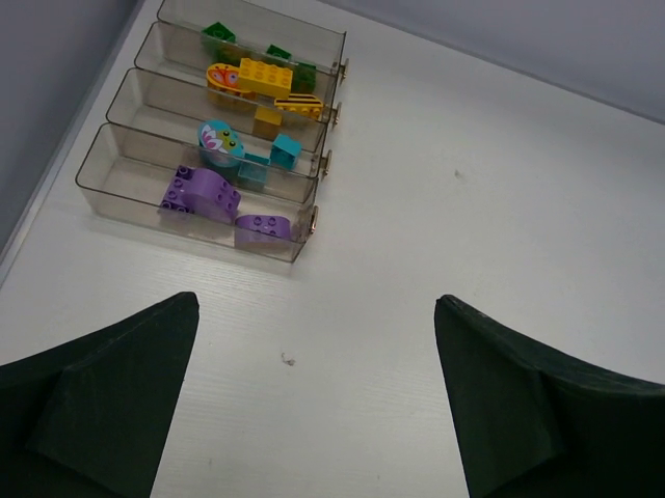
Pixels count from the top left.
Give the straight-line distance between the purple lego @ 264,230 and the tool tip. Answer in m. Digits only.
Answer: 0.306
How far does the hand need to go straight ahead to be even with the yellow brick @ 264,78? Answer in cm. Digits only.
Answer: 39.0
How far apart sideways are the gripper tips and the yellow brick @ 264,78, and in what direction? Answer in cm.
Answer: 7.3 to the left
